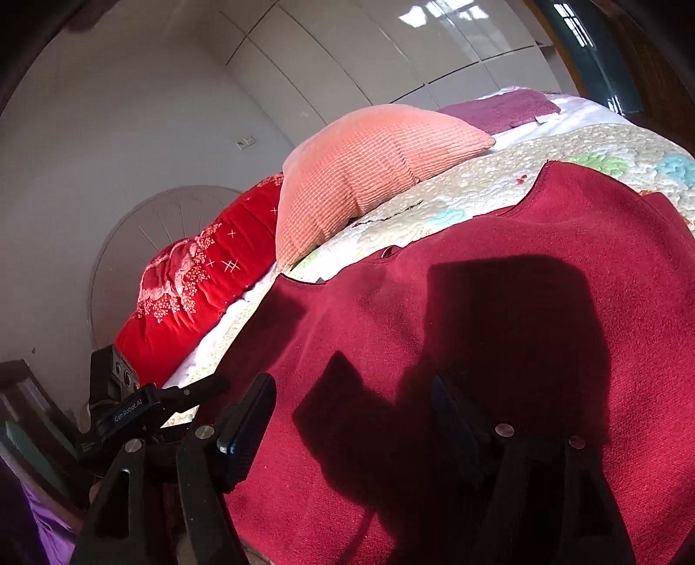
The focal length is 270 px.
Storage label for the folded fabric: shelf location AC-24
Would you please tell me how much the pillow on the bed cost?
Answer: I'm sorry, but I can't tell the price from the photo.
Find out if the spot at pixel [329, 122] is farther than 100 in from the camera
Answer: No.
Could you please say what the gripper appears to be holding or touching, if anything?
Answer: Apparently the dark red fabric.
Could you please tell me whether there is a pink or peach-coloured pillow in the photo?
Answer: Yes, there is a peach-pink pillow on the bed.
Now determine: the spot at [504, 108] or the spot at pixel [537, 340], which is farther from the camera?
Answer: The spot at [504, 108].
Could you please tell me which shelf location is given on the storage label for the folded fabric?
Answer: Shelf location AC-24.
